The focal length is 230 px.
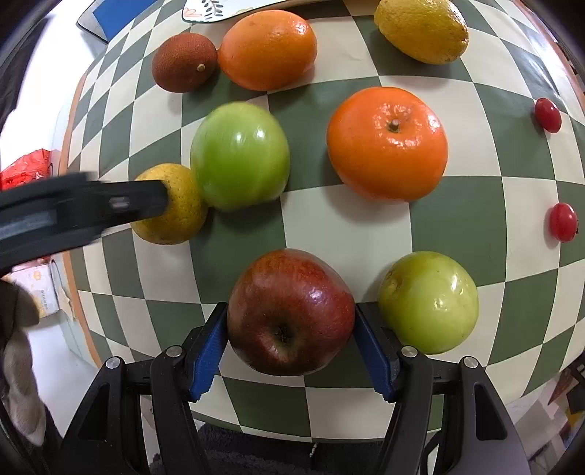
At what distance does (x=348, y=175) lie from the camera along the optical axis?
94mm

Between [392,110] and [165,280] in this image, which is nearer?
[392,110]

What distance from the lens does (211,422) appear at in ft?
0.637

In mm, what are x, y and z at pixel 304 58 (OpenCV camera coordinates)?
(8, -107, 94)

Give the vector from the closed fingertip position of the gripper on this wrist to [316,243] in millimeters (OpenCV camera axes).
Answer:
(14, -39, 2)

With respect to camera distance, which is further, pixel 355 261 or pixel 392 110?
pixel 355 261

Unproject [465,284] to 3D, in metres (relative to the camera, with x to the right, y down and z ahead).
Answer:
(0.080, 0.017, 0.079)

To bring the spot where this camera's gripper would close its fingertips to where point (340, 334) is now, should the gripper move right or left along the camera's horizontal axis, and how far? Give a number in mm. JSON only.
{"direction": "right", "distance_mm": 20}

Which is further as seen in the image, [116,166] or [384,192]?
[116,166]

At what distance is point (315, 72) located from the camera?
11.4 cm

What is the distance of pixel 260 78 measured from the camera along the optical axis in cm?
10.2

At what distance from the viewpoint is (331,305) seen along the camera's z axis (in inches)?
3.44

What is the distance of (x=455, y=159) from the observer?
0.100m

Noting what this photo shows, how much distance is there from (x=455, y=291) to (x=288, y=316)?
0.074 metres

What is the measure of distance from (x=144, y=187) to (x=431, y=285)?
5.19 inches

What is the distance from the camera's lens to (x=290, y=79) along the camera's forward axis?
0.354 ft

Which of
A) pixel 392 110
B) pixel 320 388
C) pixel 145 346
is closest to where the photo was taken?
pixel 392 110

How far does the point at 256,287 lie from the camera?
91 millimetres

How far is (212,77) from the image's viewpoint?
0.440 feet

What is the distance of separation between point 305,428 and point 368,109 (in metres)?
0.241

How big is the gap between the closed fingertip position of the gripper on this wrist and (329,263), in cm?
3.5

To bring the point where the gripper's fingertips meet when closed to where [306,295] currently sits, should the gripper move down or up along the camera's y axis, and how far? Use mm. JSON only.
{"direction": "up", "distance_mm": 18}

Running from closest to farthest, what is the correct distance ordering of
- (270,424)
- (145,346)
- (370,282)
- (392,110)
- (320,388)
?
(392,110) < (370,282) < (320,388) < (270,424) < (145,346)

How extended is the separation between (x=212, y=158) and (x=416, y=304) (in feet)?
0.364

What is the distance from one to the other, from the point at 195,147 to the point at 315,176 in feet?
0.225

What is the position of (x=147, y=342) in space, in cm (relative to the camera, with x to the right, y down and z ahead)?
(-15.9, 10.5, 19.7)
